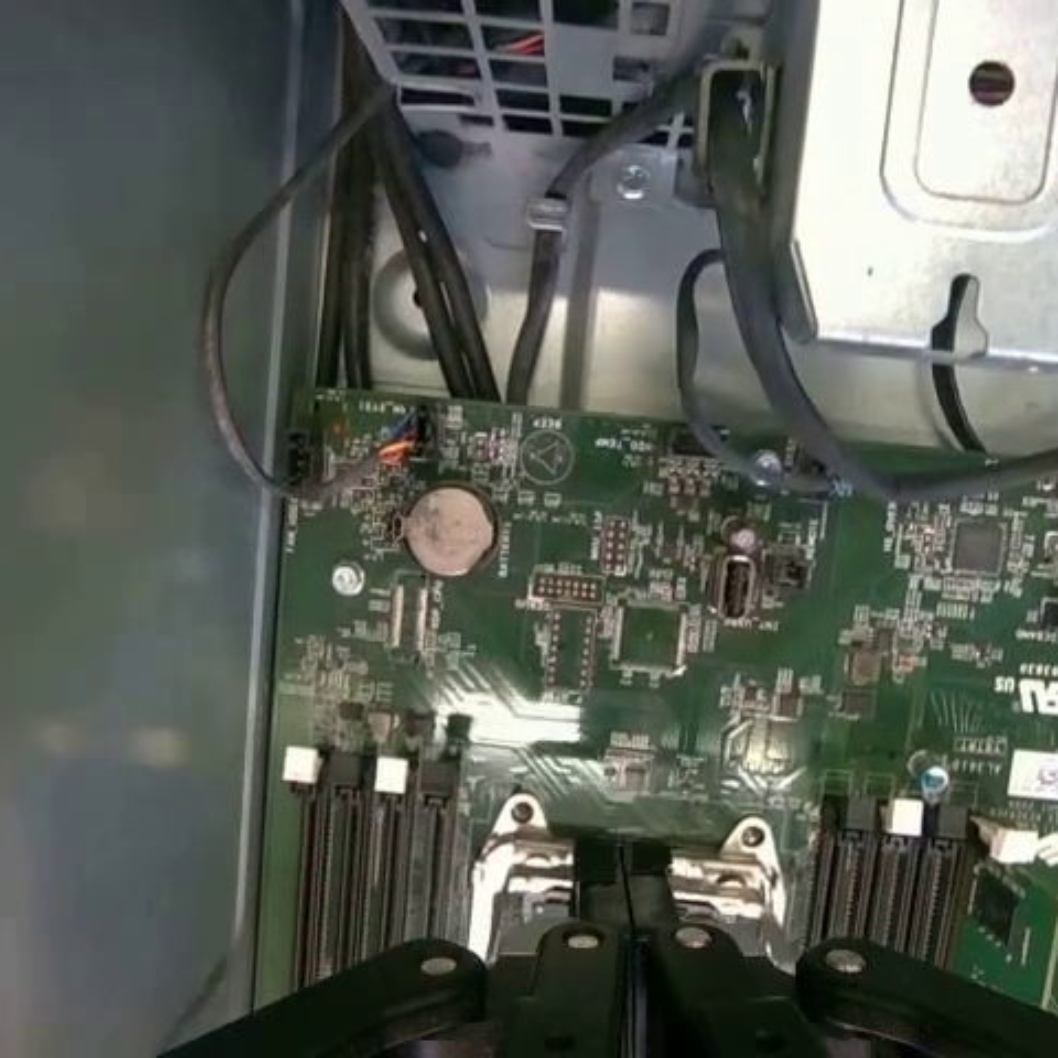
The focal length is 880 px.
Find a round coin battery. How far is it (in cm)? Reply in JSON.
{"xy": [452, 530], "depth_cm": 19.9}
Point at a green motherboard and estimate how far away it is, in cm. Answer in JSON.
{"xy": [646, 640], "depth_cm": 20.7}
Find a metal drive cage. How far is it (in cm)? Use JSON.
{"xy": [955, 177], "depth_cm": 11.7}
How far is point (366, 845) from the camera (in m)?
0.210
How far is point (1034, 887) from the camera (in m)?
0.182
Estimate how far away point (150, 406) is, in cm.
14.5
